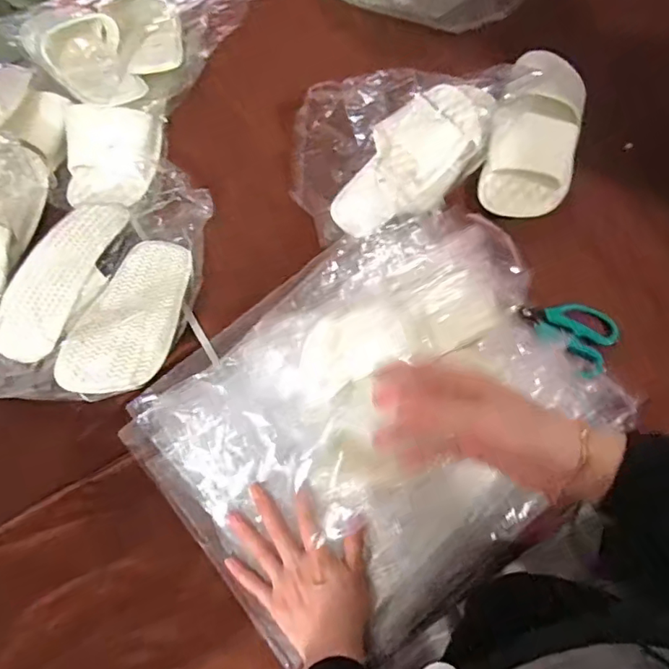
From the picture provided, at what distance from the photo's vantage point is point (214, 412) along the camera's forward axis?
563 millimetres

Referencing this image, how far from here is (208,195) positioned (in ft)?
2.318

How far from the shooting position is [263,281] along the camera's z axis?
67.9 cm

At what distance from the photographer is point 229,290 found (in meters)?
0.672

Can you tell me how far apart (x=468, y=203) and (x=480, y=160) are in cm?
5.6

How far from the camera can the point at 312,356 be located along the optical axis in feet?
1.852

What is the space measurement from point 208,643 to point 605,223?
26.34 inches

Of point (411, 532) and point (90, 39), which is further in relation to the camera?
point (90, 39)

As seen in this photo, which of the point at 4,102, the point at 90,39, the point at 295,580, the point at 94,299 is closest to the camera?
the point at 295,580

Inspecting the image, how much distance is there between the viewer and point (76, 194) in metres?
0.751

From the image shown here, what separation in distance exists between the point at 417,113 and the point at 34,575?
660mm

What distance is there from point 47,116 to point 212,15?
0.897ft

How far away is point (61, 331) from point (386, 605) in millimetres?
455

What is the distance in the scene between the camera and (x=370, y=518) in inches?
21.23

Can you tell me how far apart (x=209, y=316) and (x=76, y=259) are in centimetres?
17.0

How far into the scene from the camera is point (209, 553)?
54.7 centimetres

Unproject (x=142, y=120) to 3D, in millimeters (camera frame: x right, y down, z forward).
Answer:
(-260, -291, 742)

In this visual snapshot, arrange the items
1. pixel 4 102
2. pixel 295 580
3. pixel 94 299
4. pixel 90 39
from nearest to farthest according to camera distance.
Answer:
1. pixel 295 580
2. pixel 94 299
3. pixel 4 102
4. pixel 90 39

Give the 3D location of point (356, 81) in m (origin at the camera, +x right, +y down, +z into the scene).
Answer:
(0.029, -0.324, 0.687)

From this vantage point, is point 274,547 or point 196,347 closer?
point 274,547

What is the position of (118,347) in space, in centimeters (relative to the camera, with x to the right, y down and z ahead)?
(-23.1, 1.4, 58.5)

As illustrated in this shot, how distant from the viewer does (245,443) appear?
56.4cm

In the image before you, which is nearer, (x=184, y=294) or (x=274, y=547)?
(x=274, y=547)
